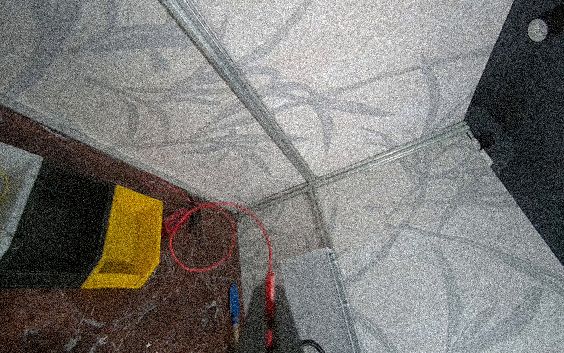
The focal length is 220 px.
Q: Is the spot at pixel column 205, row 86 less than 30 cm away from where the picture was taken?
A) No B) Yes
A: A)
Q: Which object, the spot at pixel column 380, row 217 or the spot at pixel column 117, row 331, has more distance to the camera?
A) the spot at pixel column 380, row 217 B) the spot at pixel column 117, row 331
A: A)
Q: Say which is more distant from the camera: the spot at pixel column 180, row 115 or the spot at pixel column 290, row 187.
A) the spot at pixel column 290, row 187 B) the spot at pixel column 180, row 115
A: A)
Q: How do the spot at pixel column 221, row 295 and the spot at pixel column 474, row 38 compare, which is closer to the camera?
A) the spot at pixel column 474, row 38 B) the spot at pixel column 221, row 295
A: A)
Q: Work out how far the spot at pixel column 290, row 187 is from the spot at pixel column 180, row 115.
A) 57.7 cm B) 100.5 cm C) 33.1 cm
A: A)
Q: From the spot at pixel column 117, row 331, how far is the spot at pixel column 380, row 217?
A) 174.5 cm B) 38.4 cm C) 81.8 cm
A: C)
